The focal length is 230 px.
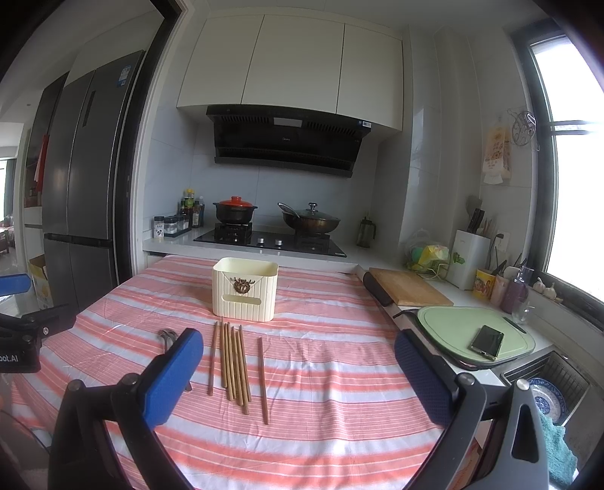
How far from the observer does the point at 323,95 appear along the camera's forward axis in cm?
98.0

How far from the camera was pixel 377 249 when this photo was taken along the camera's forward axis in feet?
4.405

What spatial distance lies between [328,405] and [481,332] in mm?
424

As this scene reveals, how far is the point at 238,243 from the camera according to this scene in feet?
3.598

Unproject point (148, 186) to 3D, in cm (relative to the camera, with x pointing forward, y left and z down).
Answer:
(91.0, 71.8, -36.1)

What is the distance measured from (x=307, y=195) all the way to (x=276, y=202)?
0.702 feet

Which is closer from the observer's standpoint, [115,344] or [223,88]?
[115,344]

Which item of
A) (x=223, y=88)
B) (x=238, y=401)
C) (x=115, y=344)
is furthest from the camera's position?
(x=223, y=88)

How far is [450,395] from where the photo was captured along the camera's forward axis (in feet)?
0.196

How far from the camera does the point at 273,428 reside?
273 mm

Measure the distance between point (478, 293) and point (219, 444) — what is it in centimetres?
100.7

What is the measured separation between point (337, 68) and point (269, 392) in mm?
1434

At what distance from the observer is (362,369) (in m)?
0.428

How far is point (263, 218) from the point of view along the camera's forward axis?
1513 mm

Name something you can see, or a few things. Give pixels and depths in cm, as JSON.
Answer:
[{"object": "spoons", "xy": [169, 336], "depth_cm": 42.4}, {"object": "holder", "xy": [245, 290], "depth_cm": 54.1}, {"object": "chopsticks", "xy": [236, 368], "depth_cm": 38.9}]

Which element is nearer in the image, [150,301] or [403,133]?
[150,301]

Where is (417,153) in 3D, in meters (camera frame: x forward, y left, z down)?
(0.969, -0.604, -0.539)

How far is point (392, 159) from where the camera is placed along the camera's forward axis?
118.6 centimetres
